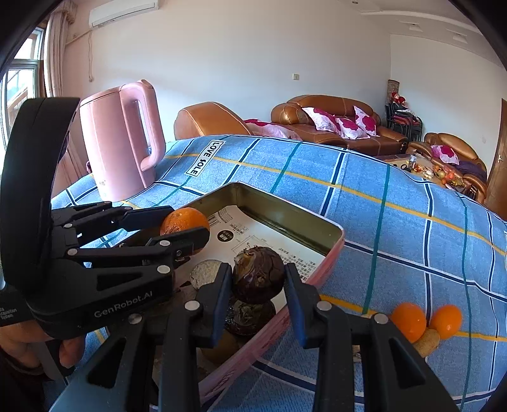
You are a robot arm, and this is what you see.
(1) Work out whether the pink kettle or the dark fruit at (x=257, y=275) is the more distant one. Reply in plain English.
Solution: It's the pink kettle.
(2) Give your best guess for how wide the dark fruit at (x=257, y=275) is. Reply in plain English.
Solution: Probably around 3.0 cm.
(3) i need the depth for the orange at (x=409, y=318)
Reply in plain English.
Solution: Its depth is about 10.3 cm.
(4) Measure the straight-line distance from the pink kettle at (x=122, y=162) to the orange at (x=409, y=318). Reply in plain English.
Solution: Best guess: 44.6 cm.
